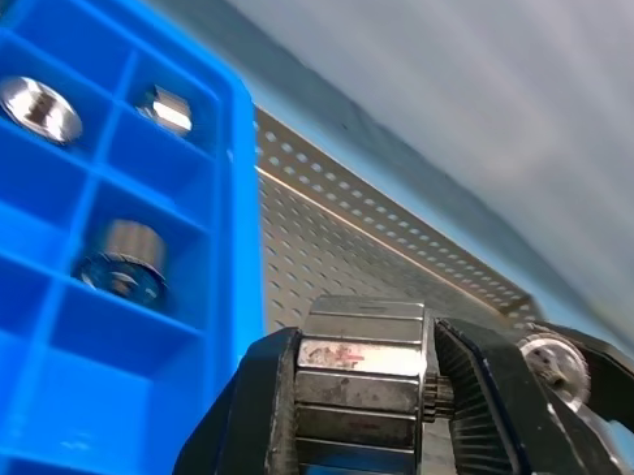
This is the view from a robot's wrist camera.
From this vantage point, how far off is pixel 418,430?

8.2 cm

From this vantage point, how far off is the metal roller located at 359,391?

8.4 cm

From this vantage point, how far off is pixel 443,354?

9.2 cm

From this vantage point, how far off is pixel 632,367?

18.7 cm

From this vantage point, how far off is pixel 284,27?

55.9 cm

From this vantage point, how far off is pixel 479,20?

56.3 cm

